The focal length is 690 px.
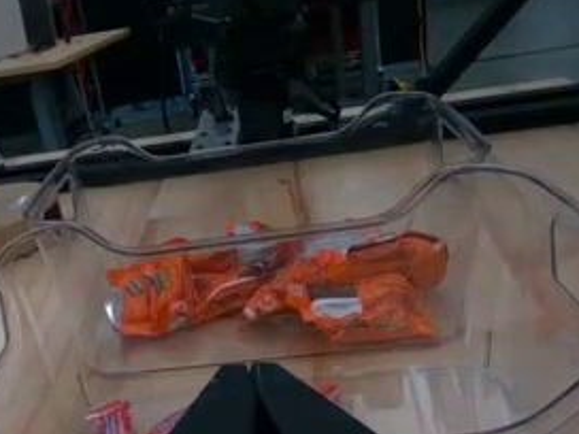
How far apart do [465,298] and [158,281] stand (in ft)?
0.634

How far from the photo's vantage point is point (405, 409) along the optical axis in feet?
1.152

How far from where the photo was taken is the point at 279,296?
0.424 m

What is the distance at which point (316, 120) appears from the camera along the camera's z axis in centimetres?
81.8

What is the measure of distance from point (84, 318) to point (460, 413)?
26.3 cm

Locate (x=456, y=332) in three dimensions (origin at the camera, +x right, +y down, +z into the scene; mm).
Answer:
(94, 67, 412)

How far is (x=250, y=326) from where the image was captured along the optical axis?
43.3 cm

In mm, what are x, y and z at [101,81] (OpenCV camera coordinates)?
(-992, -709, 3581)

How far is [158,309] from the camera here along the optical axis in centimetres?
43.9

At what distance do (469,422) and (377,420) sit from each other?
4.2 centimetres

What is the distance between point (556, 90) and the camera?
0.799 m

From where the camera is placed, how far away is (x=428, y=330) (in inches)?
16.18

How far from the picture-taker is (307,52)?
0.737 metres

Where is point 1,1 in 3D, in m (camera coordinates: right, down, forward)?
(-0.243, -0.183, 0.566)

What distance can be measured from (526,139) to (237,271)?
0.380m

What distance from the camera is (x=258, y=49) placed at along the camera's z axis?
27.36 inches
